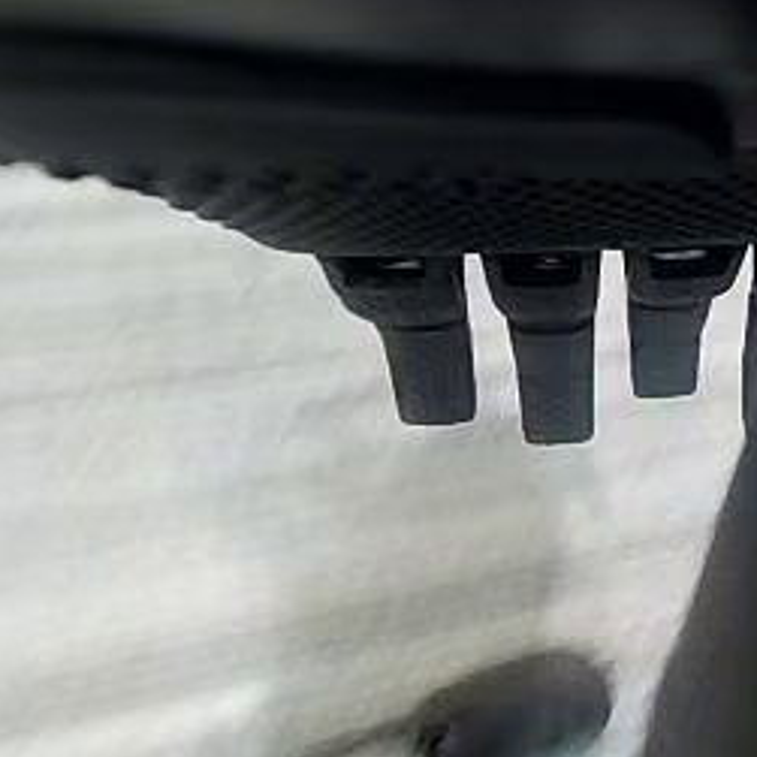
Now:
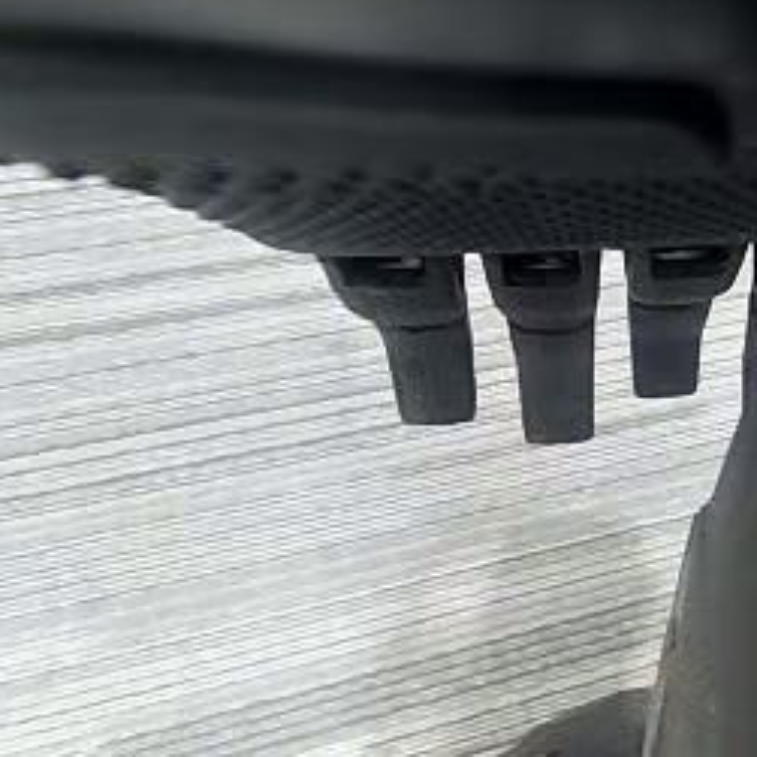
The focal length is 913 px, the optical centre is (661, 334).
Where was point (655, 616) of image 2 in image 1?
[576, 580]
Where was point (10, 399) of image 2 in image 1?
out of view
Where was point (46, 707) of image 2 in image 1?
out of view
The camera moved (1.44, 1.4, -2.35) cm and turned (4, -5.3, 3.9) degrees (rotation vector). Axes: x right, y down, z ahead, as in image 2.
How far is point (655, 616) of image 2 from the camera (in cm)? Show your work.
In image 1: (576, 580)
Lens distortion: small
Corrected for the turn = (576, 580) rotated by (-4, 5.3, -3.9) degrees = (679, 651)
Shift in y = 651 - 616 = 35 px
Pixels from centre = 651 - 334 = 317 px
Depth = (focal length · move down - pixels from centre · move ahead) / shift = (913 · 1.4 - 317 · (-2.35)) / 35 = (1278.2 - (-744.95)) / 35 = 2023.15 / 35 = 57.8 cm
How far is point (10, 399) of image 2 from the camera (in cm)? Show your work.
In image 1: out of view, so can't triangulate
Depth ≈ 55.6 cm
